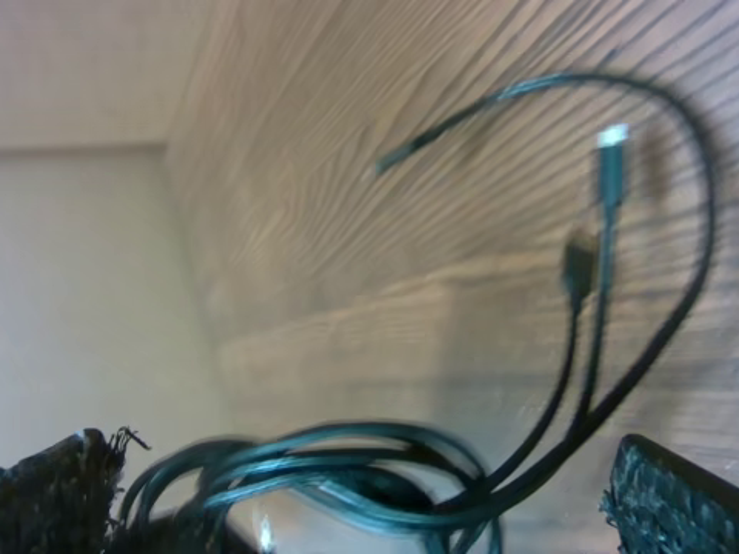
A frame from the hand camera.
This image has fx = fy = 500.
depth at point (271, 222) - 0.563 metres.
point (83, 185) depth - 0.859 metres.
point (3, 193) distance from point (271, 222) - 0.542 metres.
